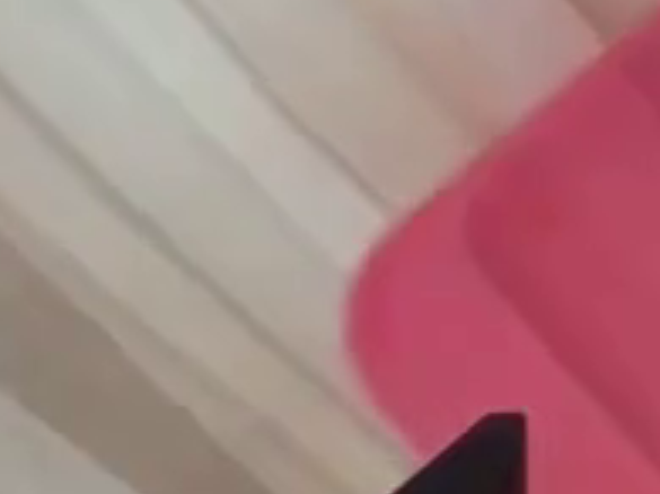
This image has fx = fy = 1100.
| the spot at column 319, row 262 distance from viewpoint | 23 cm. |
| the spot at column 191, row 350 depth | 24 cm. |
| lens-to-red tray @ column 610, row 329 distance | 22 cm. |
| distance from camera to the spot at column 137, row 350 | 24 cm. |
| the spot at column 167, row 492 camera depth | 25 cm. |
